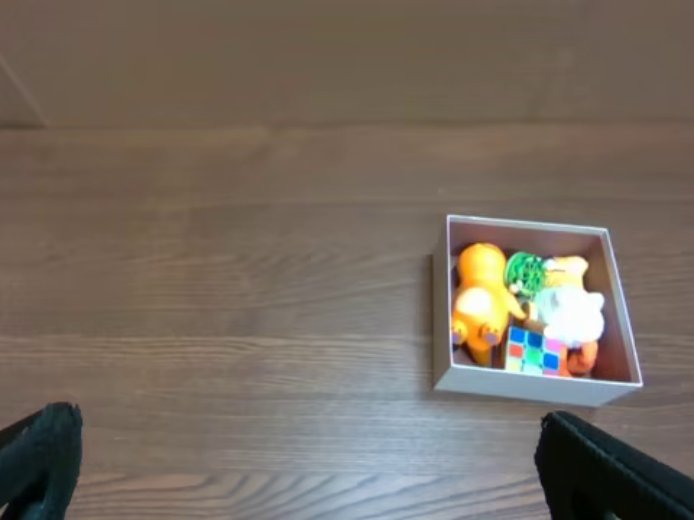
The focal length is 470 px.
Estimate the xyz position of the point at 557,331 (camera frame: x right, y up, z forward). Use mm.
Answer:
(236, -81, 545)

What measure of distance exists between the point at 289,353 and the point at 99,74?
507mm

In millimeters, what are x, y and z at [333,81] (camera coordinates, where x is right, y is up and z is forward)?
(-22, 271, 712)

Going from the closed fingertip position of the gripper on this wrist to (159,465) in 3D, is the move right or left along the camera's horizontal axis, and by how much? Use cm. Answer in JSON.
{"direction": "left", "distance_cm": 20.2}

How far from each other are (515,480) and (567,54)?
0.577 metres

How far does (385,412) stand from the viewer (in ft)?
1.811

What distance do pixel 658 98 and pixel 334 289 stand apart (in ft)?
1.983

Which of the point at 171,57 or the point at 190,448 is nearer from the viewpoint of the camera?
the point at 190,448

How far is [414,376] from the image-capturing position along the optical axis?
57.5cm

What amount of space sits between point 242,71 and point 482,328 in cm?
49.3

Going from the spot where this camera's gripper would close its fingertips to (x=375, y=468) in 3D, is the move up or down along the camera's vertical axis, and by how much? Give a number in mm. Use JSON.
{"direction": "down", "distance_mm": 197}

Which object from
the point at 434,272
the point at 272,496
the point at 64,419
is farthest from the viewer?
the point at 434,272

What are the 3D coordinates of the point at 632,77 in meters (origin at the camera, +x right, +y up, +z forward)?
(0.428, 0.275, 0.733)

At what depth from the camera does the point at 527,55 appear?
690 mm

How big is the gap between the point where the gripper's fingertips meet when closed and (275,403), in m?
0.481

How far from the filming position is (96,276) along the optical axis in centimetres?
62.1

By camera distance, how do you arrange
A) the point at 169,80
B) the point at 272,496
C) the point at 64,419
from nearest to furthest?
1. the point at 64,419
2. the point at 272,496
3. the point at 169,80

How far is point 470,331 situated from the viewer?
54.9 centimetres

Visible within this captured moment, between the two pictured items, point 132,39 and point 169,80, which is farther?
point 169,80

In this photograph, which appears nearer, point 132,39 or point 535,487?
point 535,487

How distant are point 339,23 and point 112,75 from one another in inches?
13.75

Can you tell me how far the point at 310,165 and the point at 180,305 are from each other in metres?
0.294

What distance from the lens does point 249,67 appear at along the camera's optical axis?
0.682 meters

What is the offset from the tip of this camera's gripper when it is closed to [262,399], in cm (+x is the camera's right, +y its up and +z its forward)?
(-9.3, -13.2, 45.6)

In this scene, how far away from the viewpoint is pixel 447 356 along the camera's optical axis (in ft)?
1.674

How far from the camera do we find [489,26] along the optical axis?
2.124ft

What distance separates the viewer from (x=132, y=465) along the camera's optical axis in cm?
50.6
